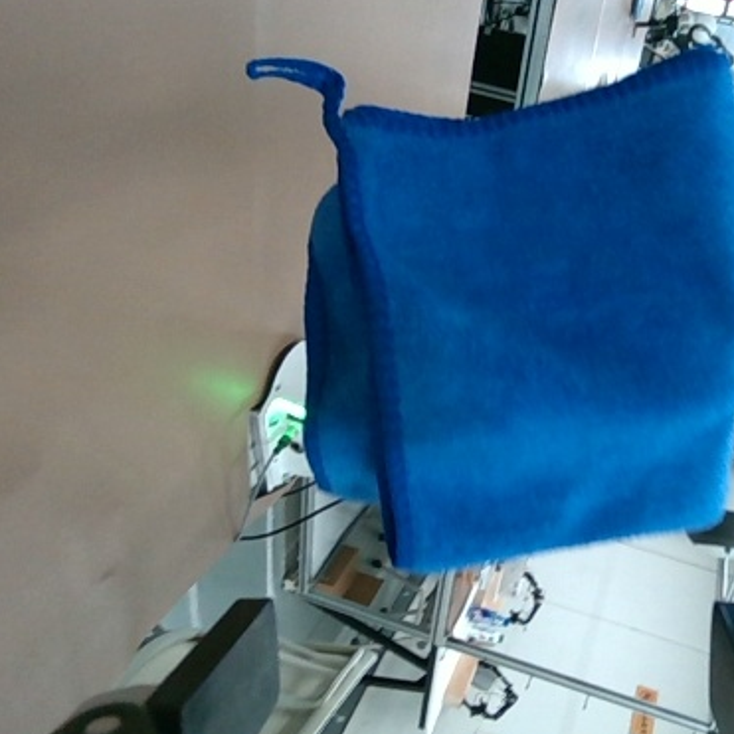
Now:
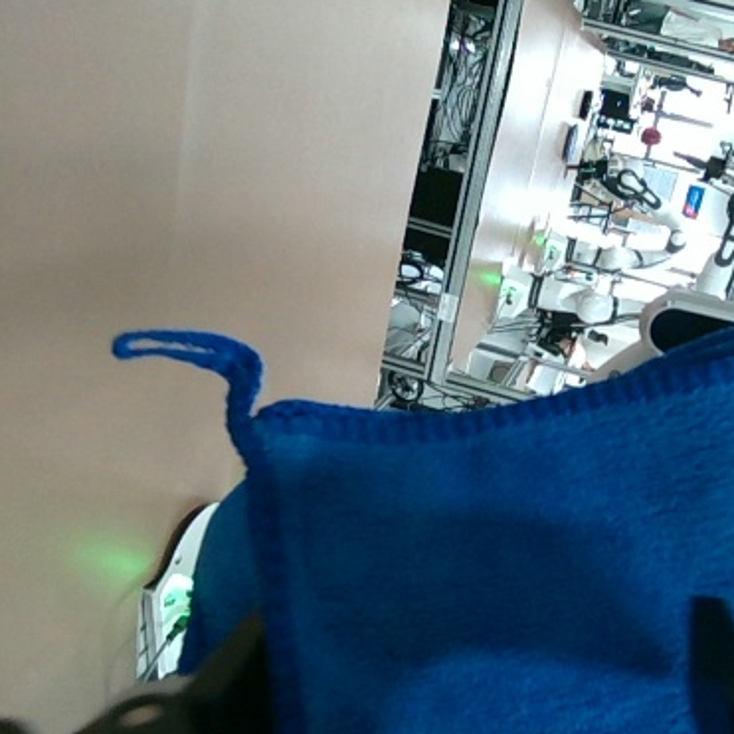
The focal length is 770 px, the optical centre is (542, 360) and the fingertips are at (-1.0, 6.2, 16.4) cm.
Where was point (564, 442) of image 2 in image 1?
[561, 133]
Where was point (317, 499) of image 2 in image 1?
[387, 172]
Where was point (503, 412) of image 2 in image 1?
[517, 114]
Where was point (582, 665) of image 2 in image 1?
[573, 280]
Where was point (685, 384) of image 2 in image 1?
[646, 84]
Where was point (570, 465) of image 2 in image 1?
[565, 150]
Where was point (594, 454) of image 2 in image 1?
[582, 140]
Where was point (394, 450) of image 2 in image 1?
[439, 141]
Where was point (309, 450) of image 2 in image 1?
[379, 138]
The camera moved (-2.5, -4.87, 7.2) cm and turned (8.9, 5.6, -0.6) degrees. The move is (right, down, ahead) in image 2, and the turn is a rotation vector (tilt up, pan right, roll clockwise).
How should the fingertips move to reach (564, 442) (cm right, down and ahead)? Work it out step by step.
Match in image 1: (561, 133)
Lens distortion: small
Without the rotation = (561, 133) rotated by (-8.9, -5.6, 0.6) degrees = (488, 258)
Shift in y = 258 - 442 = -184 px
Pixels from centre = 258 - 360 = -102 px
Depth = (focal length * move down - pixels from centre * move ahead) / shift = (770 * (-4.87) - (-102) * 7.2) / (-184) = (-3749.9 - (-734.4)) / (-184) = -3015.5 / (-184) = 16.4 cm
Right of the camera = (x - centre x) * depth / focal length = (564 - 542) * 16.4 / 770 = 0.5 cm
Down from the camera = (y - centre y) * depth / focal length = (442 - 360) * 16.4 / 770 = 1.7 cm
Offset = (right, down, depth) - fingertips = (0.5, 1.7, 16.4) - (-1.0, 6.2, 16.4) = (1.5, -4.5, 0.0) cm
Between the fingers? no
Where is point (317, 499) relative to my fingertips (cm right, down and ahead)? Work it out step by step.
Match in image 1: (387, 172)
Lens distortion: small
Without the rotation = (387, 172) rotated by (-8.9, -5.6, 0.6) degrees = (313, 290)
Shift in y = 290 - 499 = -209 px
Pixels from centre = 290 - 360 = -70 px
Depth = (focal length * move down - pixels from centre * move ahead) / shift = (770 * (-4.87) - (-70) * 7.2) / (-209) = (-3749.9 - (-504)) / (-209) = -3245.9 / (-209) = 15.5 cm
Right of the camera = (x - centre x) * depth / focal length = (317 - 542) * 15.5 / 770 = -4.5 cm
Down from the camera = (y - centre y) * depth / focal length = (499 - 360) * 15.5 / 770 = 2.8 cm
Offset = (right, down, depth) - fingertips = (-4.5, 2.8, 15.5) - (-1.0, 6.2, 16.4) = (-3.5, -3.4, -0.9) cm
Between the fingers? no
